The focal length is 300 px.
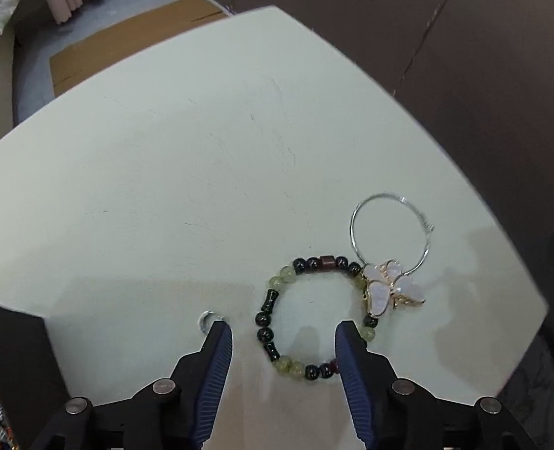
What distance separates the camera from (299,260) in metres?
0.155

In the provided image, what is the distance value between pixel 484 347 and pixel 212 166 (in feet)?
0.656

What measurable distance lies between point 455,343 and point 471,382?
2.8 cm

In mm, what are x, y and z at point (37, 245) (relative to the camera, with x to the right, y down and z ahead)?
(-146, 9, 143)

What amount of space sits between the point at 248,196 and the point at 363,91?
4.93 inches

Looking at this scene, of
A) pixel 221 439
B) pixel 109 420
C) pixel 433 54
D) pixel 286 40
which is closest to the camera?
pixel 109 420

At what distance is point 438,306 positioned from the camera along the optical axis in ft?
0.504

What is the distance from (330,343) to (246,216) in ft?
0.262

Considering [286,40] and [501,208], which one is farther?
[501,208]

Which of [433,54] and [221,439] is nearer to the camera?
[221,439]

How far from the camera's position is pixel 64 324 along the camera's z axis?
0.130m

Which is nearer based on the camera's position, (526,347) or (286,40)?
(526,347)

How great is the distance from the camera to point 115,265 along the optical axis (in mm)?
146

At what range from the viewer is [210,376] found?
84 millimetres

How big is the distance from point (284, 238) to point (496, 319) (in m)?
0.147

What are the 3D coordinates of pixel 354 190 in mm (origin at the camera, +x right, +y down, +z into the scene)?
(46, -21, 176)

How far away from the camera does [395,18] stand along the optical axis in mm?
482

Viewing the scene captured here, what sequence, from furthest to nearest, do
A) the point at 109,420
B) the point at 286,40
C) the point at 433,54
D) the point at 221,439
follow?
1. the point at 433,54
2. the point at 286,40
3. the point at 221,439
4. the point at 109,420

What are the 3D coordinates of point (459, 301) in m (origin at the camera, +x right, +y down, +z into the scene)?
(0.110, 0.044, 0.155)

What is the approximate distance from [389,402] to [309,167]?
0.138 meters

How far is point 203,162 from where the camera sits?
174 mm

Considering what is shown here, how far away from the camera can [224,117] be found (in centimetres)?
18.8

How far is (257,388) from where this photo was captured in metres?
0.131
